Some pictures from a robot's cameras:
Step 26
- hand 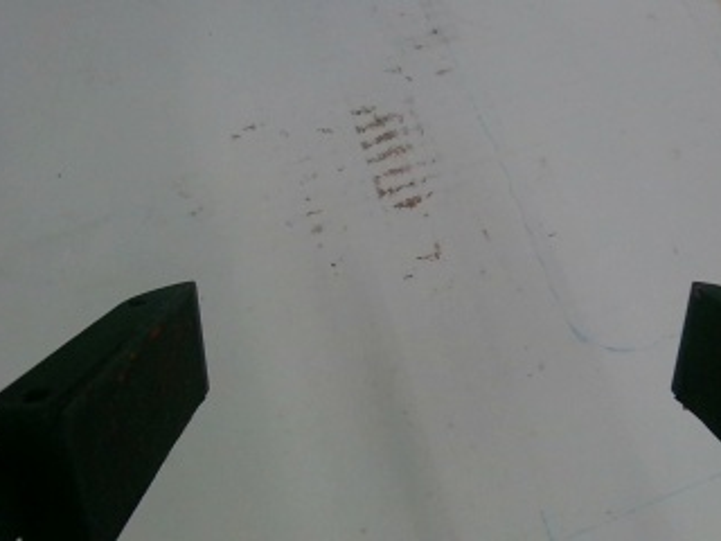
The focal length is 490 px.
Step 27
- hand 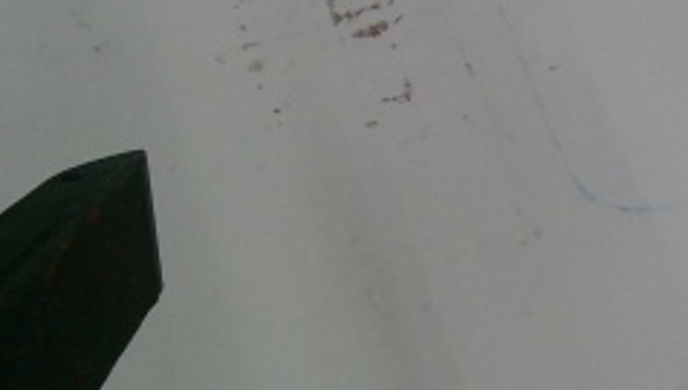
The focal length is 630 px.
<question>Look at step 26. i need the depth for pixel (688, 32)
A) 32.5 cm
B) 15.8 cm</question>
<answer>A)</answer>
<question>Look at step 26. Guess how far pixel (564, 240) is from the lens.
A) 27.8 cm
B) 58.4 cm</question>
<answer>A)</answer>
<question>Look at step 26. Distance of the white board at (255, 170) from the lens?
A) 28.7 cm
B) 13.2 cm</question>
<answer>A)</answer>
